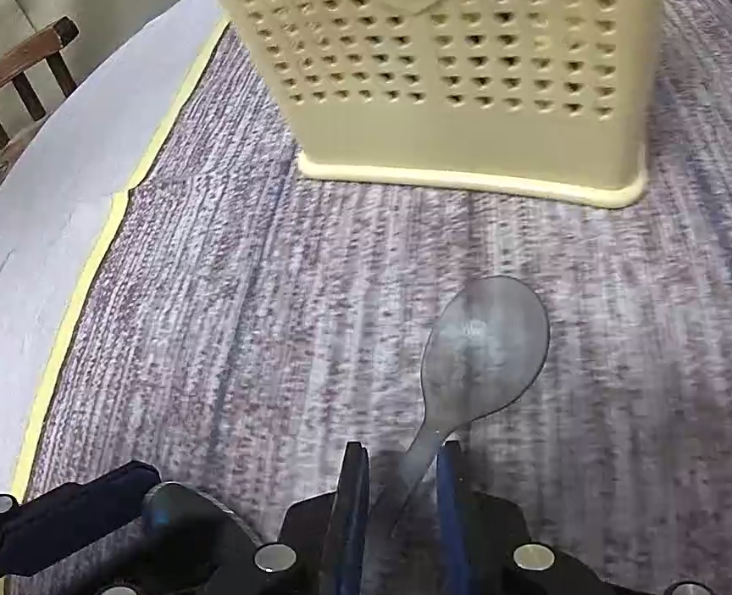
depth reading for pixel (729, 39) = 7.7 inches
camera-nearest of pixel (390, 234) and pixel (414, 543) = pixel (414, 543)
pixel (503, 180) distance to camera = 6.7 inches
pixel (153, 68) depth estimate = 12.9 inches
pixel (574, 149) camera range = 5.8 inches
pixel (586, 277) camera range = 5.7 inches
